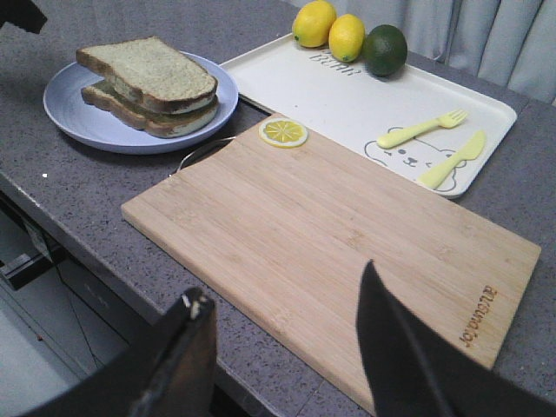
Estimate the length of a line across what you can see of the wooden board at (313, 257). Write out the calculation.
True size ≈ 32.7 cm
Edges: (163, 181), (498, 351)
Size in the image = sqrt((498 - 163)^2 + (351 - 181)^2) = 376 px
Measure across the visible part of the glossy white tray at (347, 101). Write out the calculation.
True size ≈ 37.5 cm
Edges: (261, 47), (489, 157)
Size in the image = sqrt((489 - 261)^2 + (157 - 47)^2) = 253 px
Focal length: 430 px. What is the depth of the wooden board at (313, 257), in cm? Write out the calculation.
Distance from the camera = focal length * true size / size in the image = 430 * 32.7 / 376 = 37.4 cm
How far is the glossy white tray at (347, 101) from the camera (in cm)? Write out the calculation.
Distance from the camera = focal length * true size / size in the image = 430 * 37.5 / 253 = 63.7 cm
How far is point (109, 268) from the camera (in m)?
0.368
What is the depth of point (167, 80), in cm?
49.0
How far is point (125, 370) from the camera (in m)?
0.075
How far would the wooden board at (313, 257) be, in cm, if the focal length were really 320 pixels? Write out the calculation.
Distance from the camera = focal length * true size / size in the image = 320 * 32.7 / 376 = 27.8 cm
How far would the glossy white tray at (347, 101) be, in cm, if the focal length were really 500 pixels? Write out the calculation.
Distance from the camera = focal length * true size / size in the image = 500 * 37.5 / 253 = 74.1 cm
